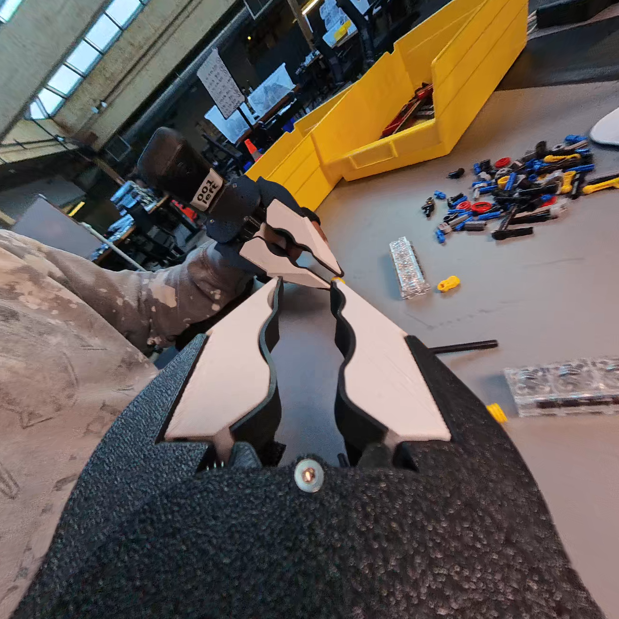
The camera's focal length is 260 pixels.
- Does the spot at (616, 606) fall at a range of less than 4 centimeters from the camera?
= No
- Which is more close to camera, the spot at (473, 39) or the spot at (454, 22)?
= spot at (473, 39)
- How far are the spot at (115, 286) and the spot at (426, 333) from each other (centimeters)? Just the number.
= 43.2
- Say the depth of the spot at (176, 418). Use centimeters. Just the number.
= 6.7
